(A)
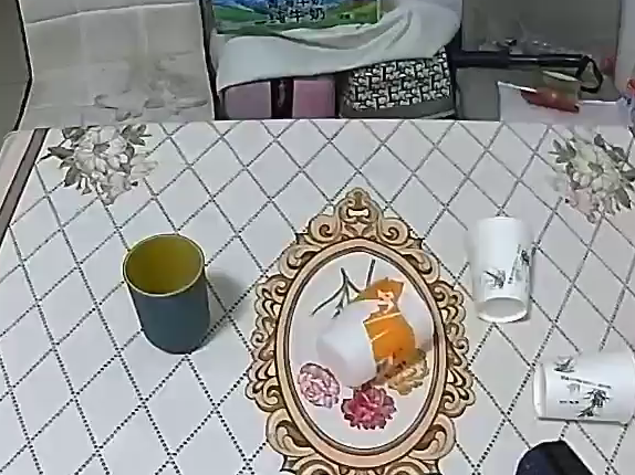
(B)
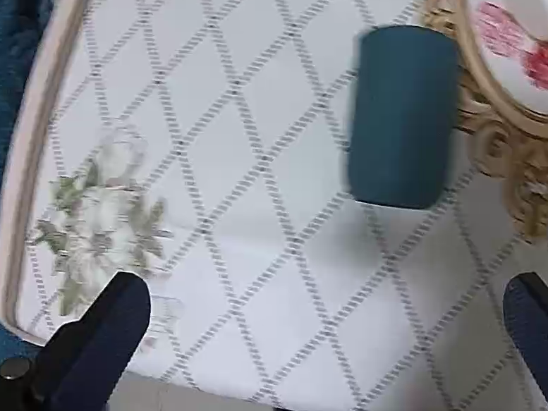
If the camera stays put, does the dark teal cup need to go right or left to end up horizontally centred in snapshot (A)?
Right.

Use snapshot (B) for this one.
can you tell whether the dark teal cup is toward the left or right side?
Right.

